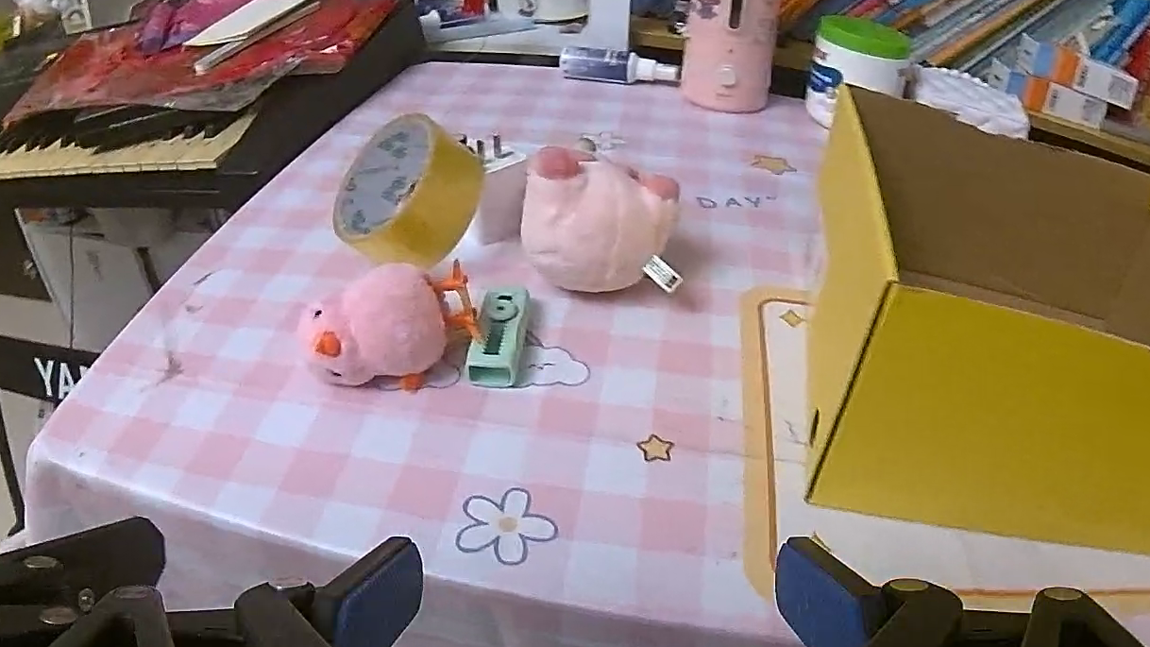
**Question:** To grab the fuzzy pink chick at <380, 337> from the side while staying clear of the round pink plush at <598, 231>, approach from its right or left side, camera's view?
**Answer:** left

**Question:** If y coordinates were measured upward from the bottom edge of the photo, which of the fuzzy pink chick at <380, 337> or the round pink plush at <598, 231> would have the larger y?
**Answer:** the round pink plush

**Question:** To shrink the gap between the fuzzy pink chick at <380, 337> and the round pink plush at <598, 231>, which way in the picture should the fuzzy pink chick at <380, 337> be slid, left or right?
**Answer:** right

**Question:** Which of the round pink plush at <598, 231> or the little mint block at <500, 340> survives longer if the picture is cropped downward from its top?
**Answer:** the little mint block

